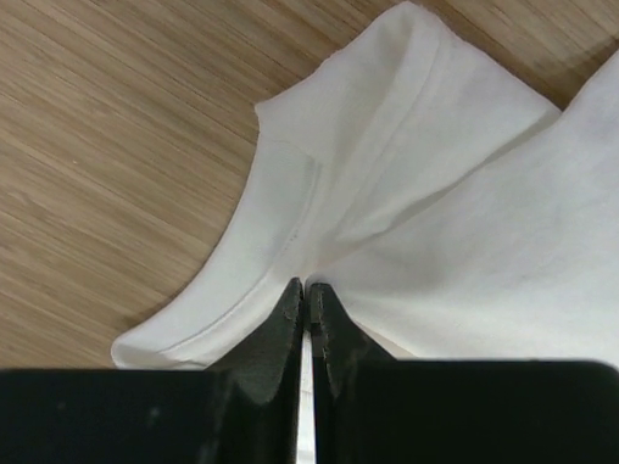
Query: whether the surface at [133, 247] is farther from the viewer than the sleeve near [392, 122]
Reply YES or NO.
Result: YES.
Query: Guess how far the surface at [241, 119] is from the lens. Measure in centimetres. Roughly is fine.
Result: 14 cm.
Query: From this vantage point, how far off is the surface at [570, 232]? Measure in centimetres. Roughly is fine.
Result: 14 cm.
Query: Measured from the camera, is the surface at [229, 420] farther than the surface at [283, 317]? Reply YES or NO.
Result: NO.
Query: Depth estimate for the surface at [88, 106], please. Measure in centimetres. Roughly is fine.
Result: 15 cm.
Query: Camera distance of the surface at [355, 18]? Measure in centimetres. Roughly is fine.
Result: 11 cm.
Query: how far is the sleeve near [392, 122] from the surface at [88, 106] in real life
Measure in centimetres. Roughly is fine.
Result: 9 cm.
